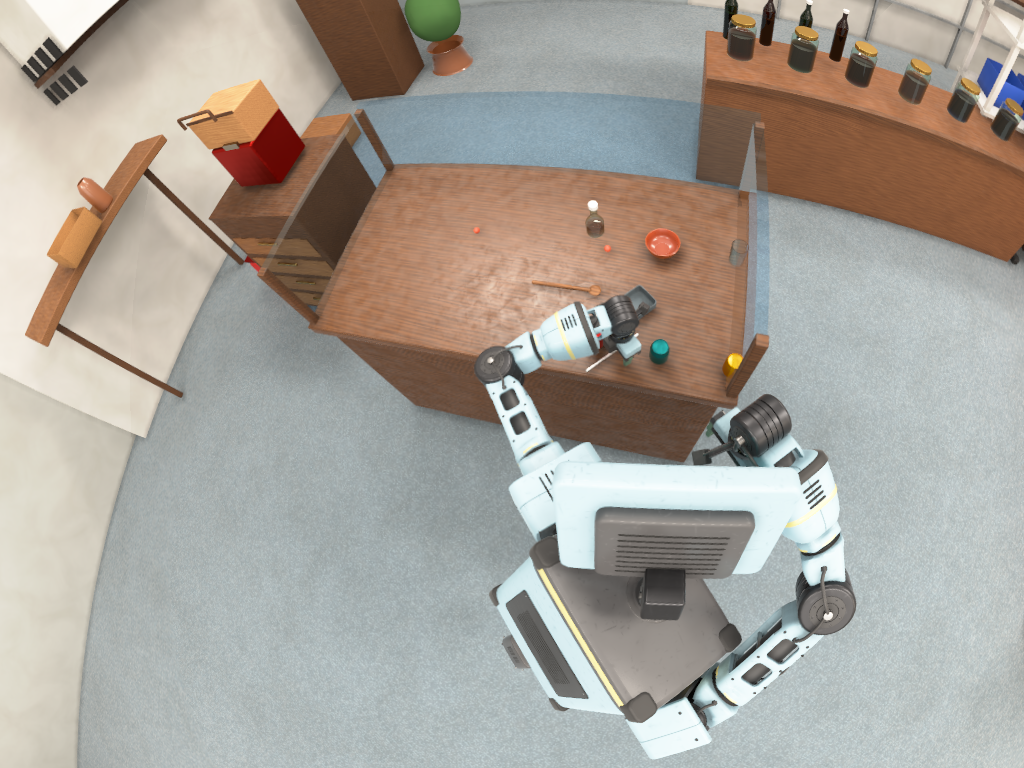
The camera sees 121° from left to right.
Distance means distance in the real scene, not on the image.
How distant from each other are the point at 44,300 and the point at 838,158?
4255 millimetres

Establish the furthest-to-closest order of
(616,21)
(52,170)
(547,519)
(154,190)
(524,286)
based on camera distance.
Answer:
(616,21) → (154,190) → (52,170) → (524,286) → (547,519)

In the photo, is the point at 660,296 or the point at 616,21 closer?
the point at 660,296

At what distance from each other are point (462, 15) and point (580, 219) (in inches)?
158.44

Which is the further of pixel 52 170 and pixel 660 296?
pixel 52 170

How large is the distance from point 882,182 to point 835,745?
110.29 inches

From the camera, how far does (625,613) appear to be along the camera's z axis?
697 millimetres

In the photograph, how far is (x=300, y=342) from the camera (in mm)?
2669

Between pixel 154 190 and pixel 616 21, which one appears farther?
pixel 616 21

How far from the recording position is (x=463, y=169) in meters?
1.670

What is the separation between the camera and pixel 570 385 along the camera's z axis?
1472 millimetres

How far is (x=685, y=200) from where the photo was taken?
142.5 cm

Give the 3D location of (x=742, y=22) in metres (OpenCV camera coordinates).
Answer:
(1.084, -1.700, 1.661)

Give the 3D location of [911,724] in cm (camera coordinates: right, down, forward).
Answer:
(181.2, 154.4, 127.3)

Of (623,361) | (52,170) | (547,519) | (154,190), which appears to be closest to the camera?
(547,519)

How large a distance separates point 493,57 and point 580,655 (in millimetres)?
4158

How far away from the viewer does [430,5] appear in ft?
9.249

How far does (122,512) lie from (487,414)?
9.034 ft

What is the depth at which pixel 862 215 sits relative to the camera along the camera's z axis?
7.303 ft

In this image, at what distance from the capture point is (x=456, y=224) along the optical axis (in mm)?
1570

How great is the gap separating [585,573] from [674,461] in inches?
55.36

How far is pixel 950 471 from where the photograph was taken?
1649 millimetres

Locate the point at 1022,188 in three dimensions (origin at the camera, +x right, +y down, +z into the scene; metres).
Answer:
(2.766, -1.059, 1.417)
